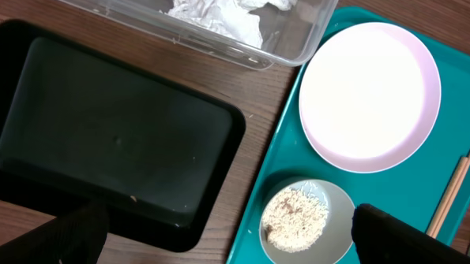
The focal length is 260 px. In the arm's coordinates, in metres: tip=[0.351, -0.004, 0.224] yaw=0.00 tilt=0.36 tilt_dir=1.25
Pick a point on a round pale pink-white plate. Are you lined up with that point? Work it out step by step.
Round pale pink-white plate: pixel (370, 93)
Going straight down, the gripper lands at: (209, 128)
Gap right in the picture ≈ 0.208 m
Gap up in the picture ≈ 0.047 m
Picture right, in the arm's axes = (cos(yaw), sin(yaw)) = (cos(0.00), sin(0.00)) = (1.000, 0.000)
Picture up, in the arm's axes = (-sin(yaw), cos(yaw)) = (0.000, 1.000)
Move = gap right × picture right + gap up × picture up = 0.208 × (1.000, 0.000) + 0.047 × (0.000, 1.000) = (0.208, 0.047) m
Goal = tip + move = (0.351, -0.004) + (0.208, 0.047) = (0.559, 0.043) m
Distance to move = √(0.208² + 0.047²) = 0.213 m
Lined up (within 0.02 m)? 0.213 ≥ 0.02, so no
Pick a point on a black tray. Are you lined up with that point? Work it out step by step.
Black tray: pixel (99, 133)
Going straight down, the gripper lands at: (209, 128)
Gap right in the picture ≈ -0.132 m
Gap up in the picture ≈ -0.006 m
Picture right, in the arm's axes = (cos(yaw), sin(yaw)) = (cos(0.00), sin(0.00)) = (1.000, 0.000)
Picture up, in the arm's axes = (-sin(yaw), cos(yaw)) = (0.000, 1.000)
Move = gap right × picture right + gap up × picture up = -0.132 × (1.000, 0.000) + (-0.006) × (0.000, 1.000) = (-0.132, -0.006) m
Goal = tip + move = (0.351, -0.004) + (-0.132, -0.006) = (0.219, -0.010) m
Distance to move = √((-0.132)² + (-0.006)²) = 0.132 m
Lined up (within 0.02 m)? 0.132 ≥ 0.02, so no
